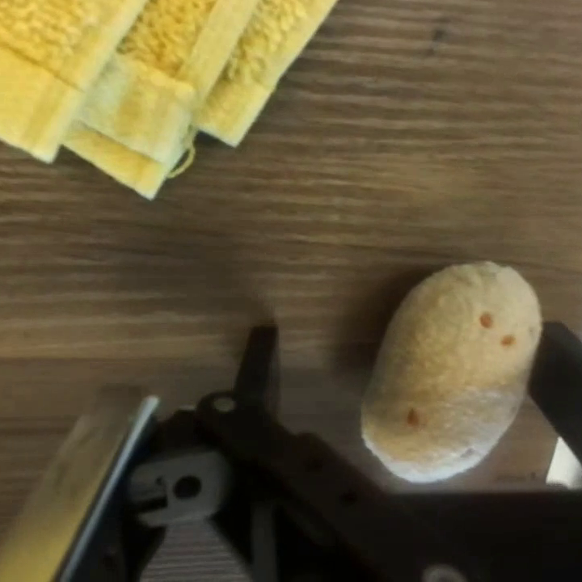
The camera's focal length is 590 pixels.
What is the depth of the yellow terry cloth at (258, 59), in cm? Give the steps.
Actual size ≈ 1.2 cm
Edges: (238, 45), (282, 75)
Size in pixels = √((282 − 238)² + (75 − 45)²) = 53 px
Depth = focal length × actual size ÷ size in pixels = 590 × 1.2 ÷ 53 = 13.4 cm
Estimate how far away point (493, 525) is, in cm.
8.6
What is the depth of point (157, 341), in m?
0.157
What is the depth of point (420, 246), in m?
0.163
